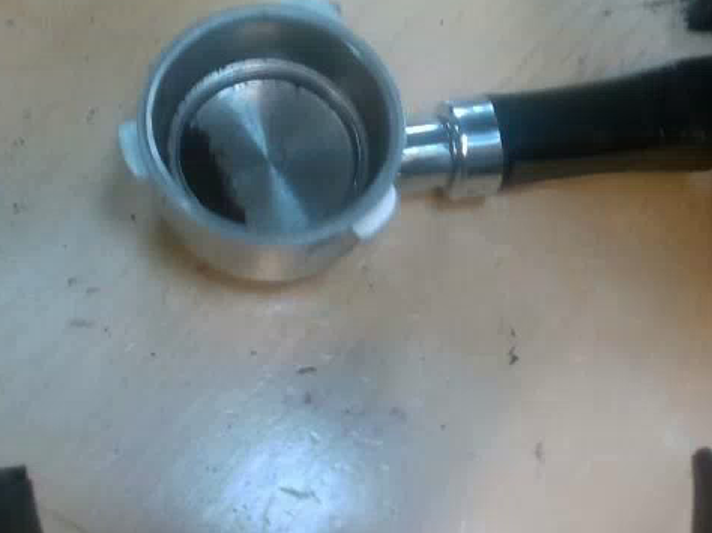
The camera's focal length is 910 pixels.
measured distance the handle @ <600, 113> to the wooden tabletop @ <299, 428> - 11.2 cm
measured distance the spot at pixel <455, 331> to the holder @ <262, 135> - 7.2 cm
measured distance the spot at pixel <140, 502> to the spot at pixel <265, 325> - 5.3 cm
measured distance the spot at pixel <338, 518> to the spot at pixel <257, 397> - 3.6 cm
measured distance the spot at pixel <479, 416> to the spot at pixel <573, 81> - 10.6 cm
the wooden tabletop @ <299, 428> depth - 22.5 cm
